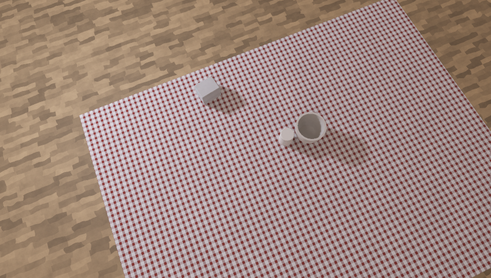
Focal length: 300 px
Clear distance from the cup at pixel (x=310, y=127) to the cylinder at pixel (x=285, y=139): 5 mm
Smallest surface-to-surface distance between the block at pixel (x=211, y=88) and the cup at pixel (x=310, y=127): 219 mm
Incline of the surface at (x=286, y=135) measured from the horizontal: 0°
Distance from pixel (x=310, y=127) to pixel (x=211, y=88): 282 mm
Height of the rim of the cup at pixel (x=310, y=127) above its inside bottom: 55 mm
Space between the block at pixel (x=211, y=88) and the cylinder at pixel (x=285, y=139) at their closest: 198 mm
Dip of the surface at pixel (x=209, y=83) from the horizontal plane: 0°
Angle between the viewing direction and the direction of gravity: 17°
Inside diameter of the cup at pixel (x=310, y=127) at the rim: 67 mm
